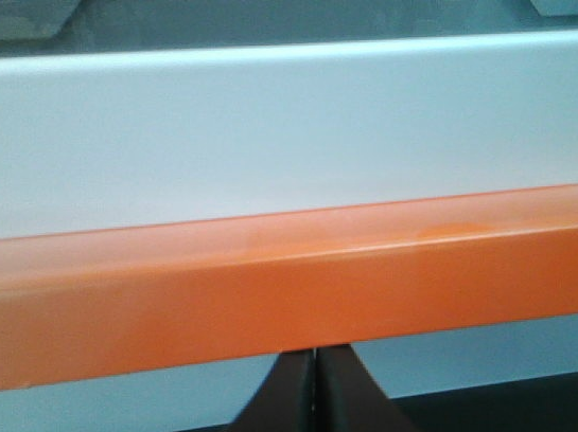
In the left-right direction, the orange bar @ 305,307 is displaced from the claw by 0.2cm left.
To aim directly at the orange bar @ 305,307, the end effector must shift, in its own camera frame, up.
